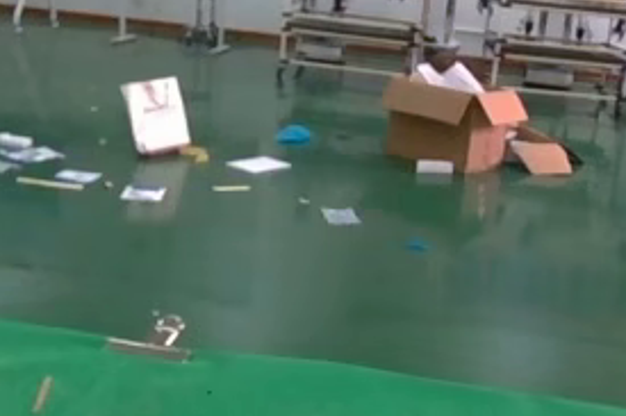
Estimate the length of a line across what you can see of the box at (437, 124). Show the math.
Physical span ≈ 56.6 cm
Opposite edges: (389, 118), (509, 134)
Apparent span = √((509 - 389)² + (134 - 118)²) = 121 px
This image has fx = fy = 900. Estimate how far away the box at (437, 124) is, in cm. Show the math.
Depth = focal length · physical span / apparent span = 900 · 56.6 / 121 = 421.0 cm
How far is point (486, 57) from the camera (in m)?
5.929
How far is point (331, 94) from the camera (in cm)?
547.2
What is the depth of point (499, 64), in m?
5.924
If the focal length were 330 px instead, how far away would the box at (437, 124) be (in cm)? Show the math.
Depth = focal length · physical span / apparent span = 330 · 56.6 / 121 = 154.4 cm
